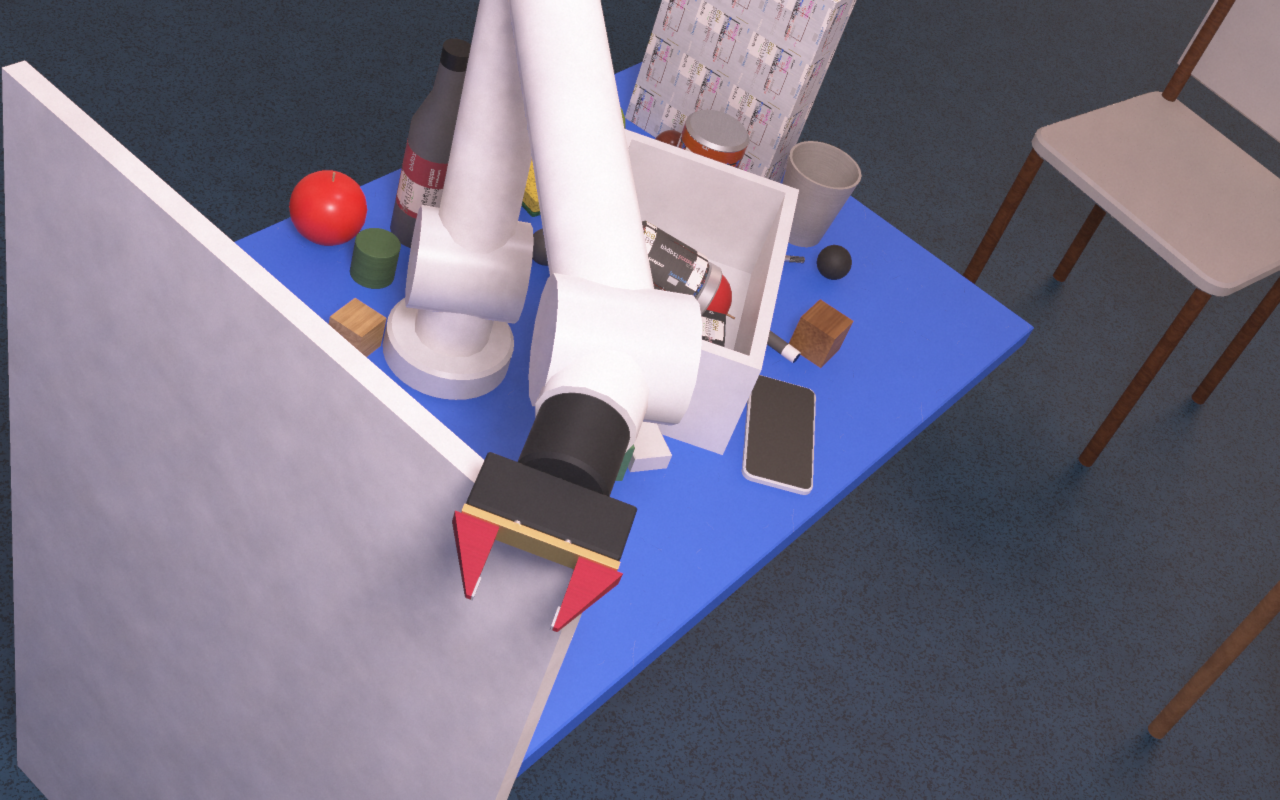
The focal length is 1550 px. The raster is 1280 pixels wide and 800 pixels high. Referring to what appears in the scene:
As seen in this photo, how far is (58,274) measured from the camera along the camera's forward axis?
50.43 inches

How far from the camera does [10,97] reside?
1.206 metres

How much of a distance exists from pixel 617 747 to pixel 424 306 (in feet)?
3.095

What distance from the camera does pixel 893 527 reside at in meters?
2.589

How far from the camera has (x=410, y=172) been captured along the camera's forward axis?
155.2 centimetres

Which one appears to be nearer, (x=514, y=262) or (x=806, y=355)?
(x=514, y=262)

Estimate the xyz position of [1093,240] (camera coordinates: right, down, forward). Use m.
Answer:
(0.983, -0.346, 3.362)

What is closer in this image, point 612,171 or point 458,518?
point 458,518

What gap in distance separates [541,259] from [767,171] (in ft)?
1.068

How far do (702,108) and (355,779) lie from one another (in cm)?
87.7

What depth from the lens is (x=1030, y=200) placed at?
3406 millimetres

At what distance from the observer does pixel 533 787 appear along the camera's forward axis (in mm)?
2068

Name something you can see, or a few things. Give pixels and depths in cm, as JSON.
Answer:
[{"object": "ball", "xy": [834, 262], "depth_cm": 173.6}, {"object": "cylinder", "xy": [375, 258], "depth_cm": 152.3}]

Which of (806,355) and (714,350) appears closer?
(714,350)

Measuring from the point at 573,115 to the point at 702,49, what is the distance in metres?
0.660

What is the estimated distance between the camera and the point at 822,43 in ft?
5.525

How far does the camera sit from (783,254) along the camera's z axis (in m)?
1.572

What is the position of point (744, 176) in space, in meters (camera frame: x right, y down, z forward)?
(0.111, -0.238, 1.649)
